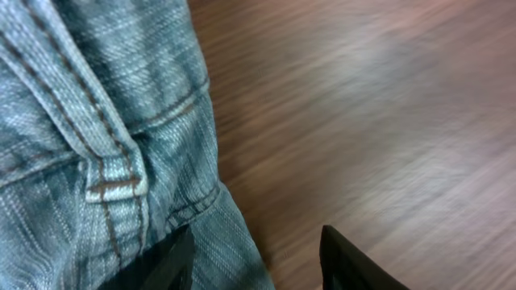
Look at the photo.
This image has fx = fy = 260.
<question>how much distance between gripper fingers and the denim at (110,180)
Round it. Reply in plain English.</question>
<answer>I estimate 6 cm.</answer>
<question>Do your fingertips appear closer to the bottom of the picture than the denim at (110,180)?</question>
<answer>Yes.</answer>
